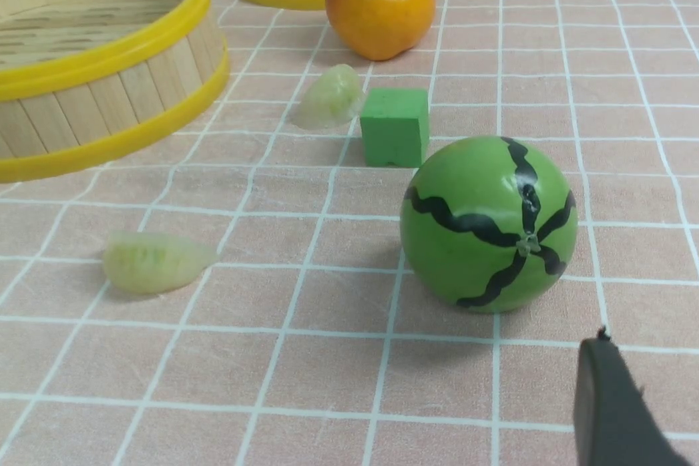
Looking at one of the green dumplings, how wide is it?
1) 4.8 cm
2) 3.0 cm
2
Looking at this photo, what's the depth of the green dumplings?
1) 29.5 cm
2) 111.0 cm
3) 57.2 cm
1
At what distance from the camera does the watermelon appear?
1) 23.1 cm
2) 57.4 cm
3) 36.4 cm
1
